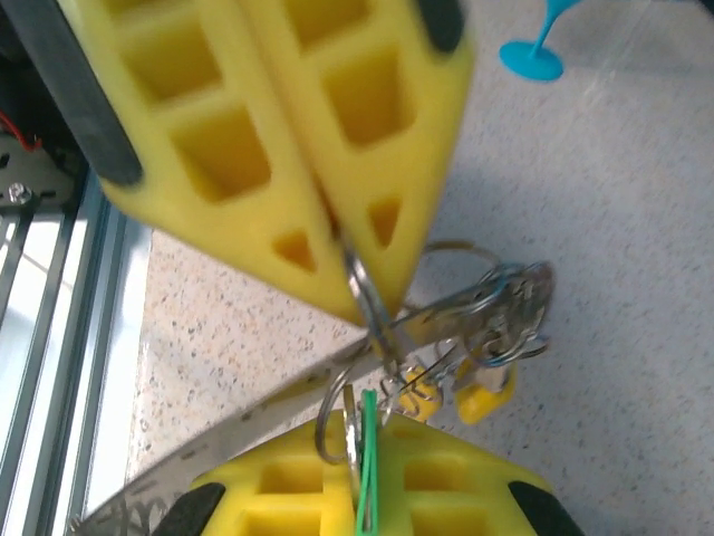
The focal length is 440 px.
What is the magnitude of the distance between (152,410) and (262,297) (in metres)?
0.097

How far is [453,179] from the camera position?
384mm

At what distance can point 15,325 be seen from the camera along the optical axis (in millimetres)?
276

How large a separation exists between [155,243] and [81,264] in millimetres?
51

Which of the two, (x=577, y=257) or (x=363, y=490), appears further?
(x=577, y=257)

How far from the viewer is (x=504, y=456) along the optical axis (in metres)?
0.266

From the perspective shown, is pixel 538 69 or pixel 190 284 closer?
pixel 190 284

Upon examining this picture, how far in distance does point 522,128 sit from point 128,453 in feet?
1.390

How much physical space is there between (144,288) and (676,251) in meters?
0.425

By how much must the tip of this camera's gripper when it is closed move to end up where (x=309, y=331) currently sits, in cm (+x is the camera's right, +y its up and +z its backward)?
(-3.4, -0.5, -20.2)

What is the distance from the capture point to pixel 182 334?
0.284m

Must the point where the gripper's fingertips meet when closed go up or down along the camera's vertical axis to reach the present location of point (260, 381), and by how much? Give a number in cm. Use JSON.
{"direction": "down", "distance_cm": 3.4}

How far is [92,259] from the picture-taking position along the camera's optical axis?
0.312 metres

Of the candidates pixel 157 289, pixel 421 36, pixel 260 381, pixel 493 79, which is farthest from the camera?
pixel 493 79

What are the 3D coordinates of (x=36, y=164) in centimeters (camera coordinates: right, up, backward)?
(-24.9, 8.3, -33.4)

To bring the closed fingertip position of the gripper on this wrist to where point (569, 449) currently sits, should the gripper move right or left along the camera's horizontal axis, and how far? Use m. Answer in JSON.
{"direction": "right", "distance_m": 0.131}

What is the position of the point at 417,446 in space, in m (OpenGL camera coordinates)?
(0.010, -0.029, -0.074)

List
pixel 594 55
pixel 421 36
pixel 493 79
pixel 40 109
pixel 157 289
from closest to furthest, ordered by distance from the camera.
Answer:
pixel 421 36, pixel 157 289, pixel 40 109, pixel 493 79, pixel 594 55

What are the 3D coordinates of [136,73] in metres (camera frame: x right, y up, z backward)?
(-0.028, 0.025, -0.054)

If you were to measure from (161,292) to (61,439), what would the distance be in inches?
4.03

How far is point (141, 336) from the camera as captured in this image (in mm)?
281

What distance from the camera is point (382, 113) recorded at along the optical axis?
0.200 ft

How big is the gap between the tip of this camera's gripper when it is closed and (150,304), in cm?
24.5

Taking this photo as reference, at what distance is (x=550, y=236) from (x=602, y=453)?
0.170 m

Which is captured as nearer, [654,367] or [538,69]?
[654,367]

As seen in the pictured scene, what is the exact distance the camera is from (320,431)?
0.255ft

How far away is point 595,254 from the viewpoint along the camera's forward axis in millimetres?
357
